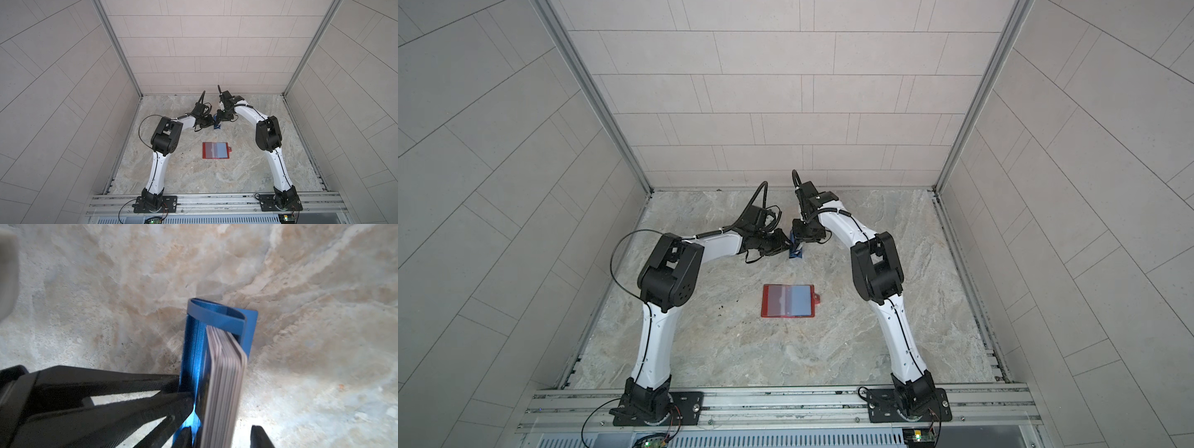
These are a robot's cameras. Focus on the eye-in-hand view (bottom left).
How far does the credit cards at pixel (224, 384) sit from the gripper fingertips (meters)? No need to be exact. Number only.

0.04

